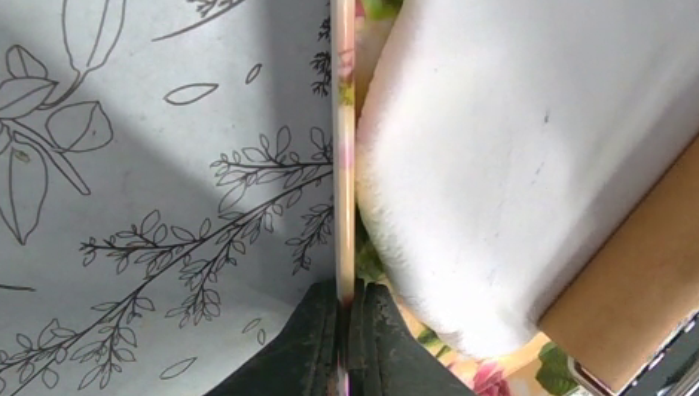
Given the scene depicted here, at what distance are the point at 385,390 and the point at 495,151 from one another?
0.241 ft

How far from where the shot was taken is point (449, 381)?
8.6cm

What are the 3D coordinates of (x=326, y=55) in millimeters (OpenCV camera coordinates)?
(-4, -26, 117)

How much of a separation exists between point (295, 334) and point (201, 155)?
3.5 centimetres

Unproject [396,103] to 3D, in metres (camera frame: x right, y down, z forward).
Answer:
(0.008, -0.017, 0.116)

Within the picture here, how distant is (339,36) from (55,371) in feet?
0.264

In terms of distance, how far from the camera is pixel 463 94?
12.5cm

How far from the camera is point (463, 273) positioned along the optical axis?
0.507 feet

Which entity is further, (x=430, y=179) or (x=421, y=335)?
(x=421, y=335)

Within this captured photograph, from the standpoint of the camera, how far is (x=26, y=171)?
0.097 metres

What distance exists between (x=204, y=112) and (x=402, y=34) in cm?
3.7

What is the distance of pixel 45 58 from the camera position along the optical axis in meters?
0.090

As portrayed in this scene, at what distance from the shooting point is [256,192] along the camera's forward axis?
124mm

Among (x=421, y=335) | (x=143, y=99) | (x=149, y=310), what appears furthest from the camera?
(x=421, y=335)

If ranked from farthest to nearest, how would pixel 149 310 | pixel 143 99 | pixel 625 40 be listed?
pixel 625 40 → pixel 149 310 → pixel 143 99

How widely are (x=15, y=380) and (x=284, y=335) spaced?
5.2cm

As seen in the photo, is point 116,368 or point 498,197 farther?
point 498,197

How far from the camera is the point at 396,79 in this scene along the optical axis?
11.4 centimetres

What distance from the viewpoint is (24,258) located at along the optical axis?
104 mm

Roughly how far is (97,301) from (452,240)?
3.00 inches

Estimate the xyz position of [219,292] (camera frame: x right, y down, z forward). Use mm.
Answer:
(-27, 20, 132)

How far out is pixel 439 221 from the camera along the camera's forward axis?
140 millimetres
